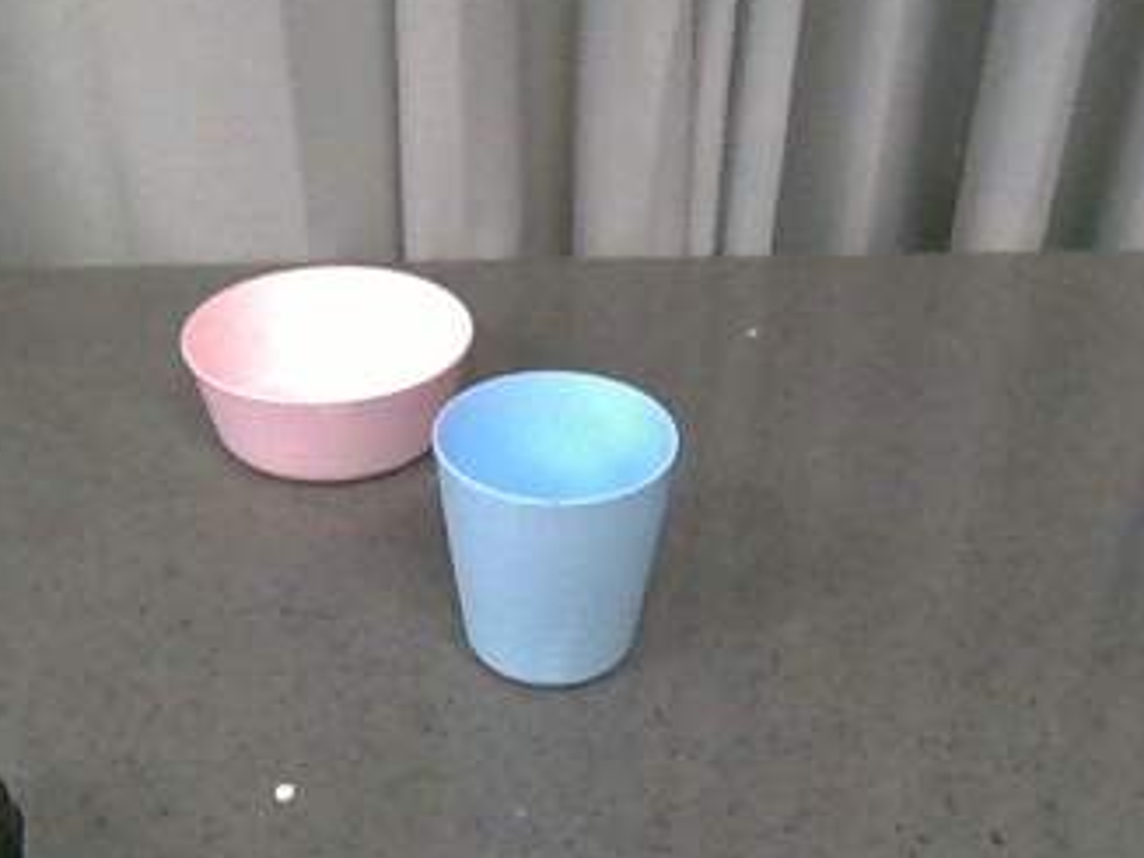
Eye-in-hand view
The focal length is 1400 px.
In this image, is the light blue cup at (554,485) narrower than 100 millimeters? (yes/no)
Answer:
Yes
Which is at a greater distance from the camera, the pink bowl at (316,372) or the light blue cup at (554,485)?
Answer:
pink bowl
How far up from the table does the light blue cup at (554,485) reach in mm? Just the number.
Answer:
77
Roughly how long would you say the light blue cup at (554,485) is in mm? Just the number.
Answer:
103
